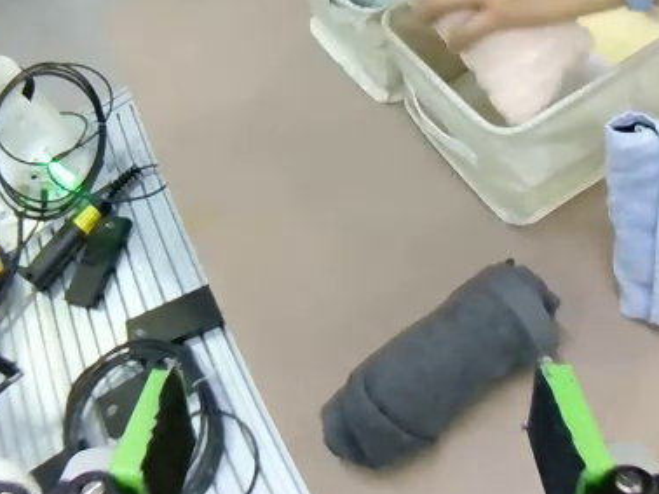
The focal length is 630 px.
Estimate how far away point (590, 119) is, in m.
0.514
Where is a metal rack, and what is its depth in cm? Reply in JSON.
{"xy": [168, 243], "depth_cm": 88.5}
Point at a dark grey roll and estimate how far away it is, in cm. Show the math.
Location: (447, 363)
Edge pixels: (330, 451), (549, 290)
Span in the image = √((549 - 330)² + (451 - 290)²) = 272 px
Physical span ≈ 21.5 cm
Depth = focal length × physical span / span in the image = 630 × 21.5 / 272 = 49.8 cm
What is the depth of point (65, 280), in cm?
89.4
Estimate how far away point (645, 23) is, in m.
0.628
